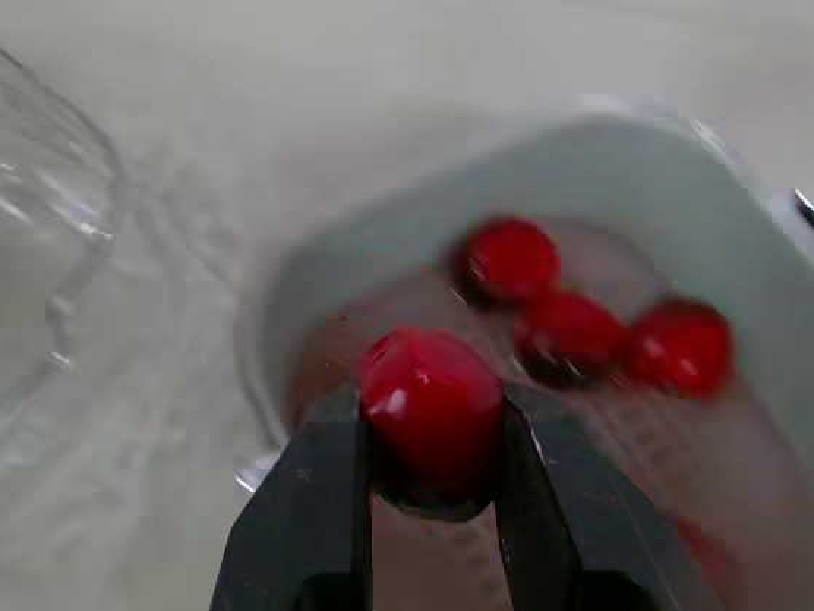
### Work out how far the red cherry at (x=681, y=347) is from the camera's viewpoint. (Unit: m)
0.174

### Set the gripper width for the red cherry at (x=681, y=347): how wide is it? (Unit: m)
0.030

